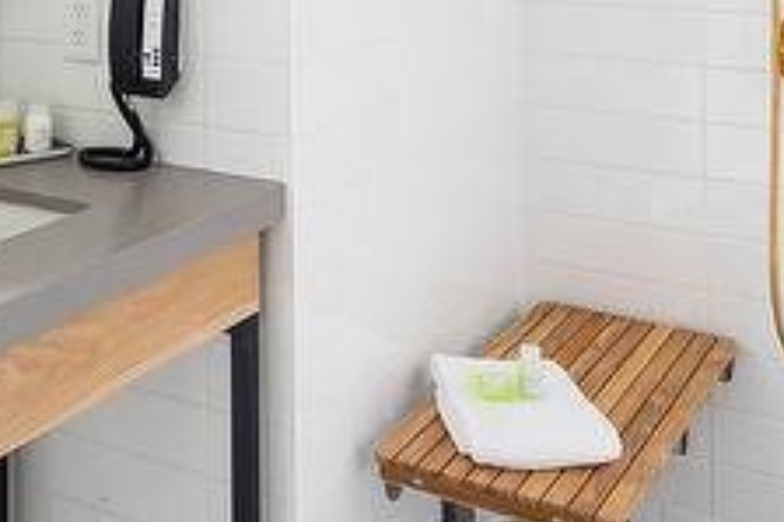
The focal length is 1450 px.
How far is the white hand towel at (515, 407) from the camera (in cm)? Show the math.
Edges: (439, 420), (611, 421)
Actual size ≈ 26.2 cm
Apparent size = √((611 - 439)² + (421 - 420)²) = 172 px
Depth = focal length × actual size / apparent size = 1450 × 26.2 / 172 = 220.9 cm
